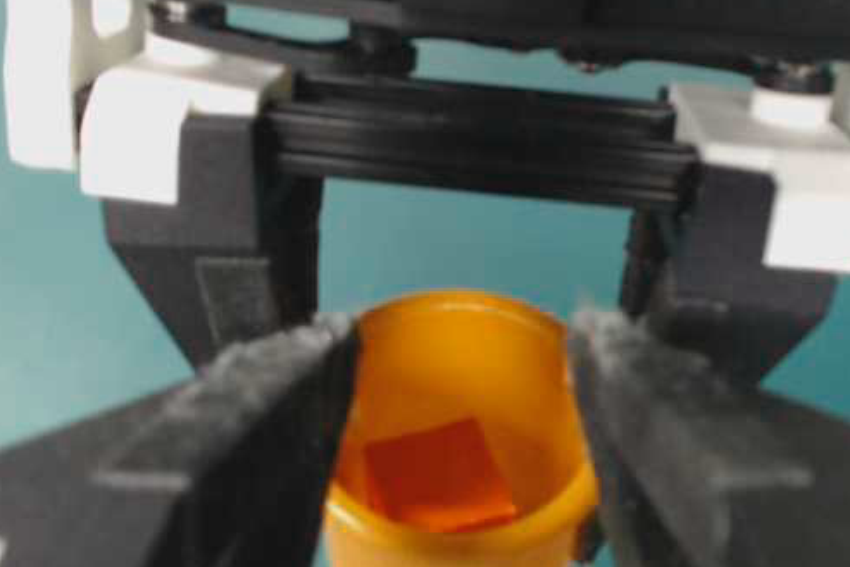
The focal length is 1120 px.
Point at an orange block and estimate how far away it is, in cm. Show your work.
Pixel: (437, 481)
Endpoints: (370, 499), (497, 467)
Apparent size = sqrt((497 - 370)**2 + (499 - 467)**2) = 131 px
Real size ~ 1.9 cm
Depth = focal length * real size / apparent size = 1120 * 1.9 / 131 = 16.2 cm
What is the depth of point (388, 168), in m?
0.150
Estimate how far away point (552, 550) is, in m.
0.147
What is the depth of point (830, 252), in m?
0.147
